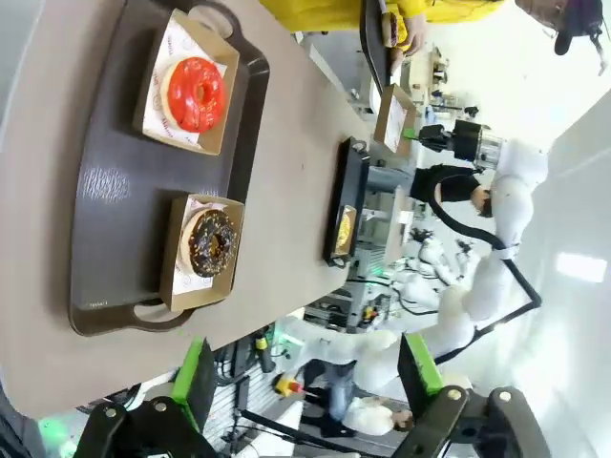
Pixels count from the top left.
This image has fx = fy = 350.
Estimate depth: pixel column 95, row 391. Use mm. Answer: The camera is 325 millimetres from pixel column 95, row 391.
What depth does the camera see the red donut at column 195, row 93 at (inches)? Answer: 13.9 inches, roughly.
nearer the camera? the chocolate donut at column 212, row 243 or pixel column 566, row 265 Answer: The chocolate donut at column 212, row 243 is the nearer one.
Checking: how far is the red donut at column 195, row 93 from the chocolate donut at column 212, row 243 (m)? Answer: Around 0.197 metres, point to point.
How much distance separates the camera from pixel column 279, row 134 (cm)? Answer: Approximately 63.1 centimetres.
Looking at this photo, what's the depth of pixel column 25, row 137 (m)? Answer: It's roughly 0.220 metres from the lens.
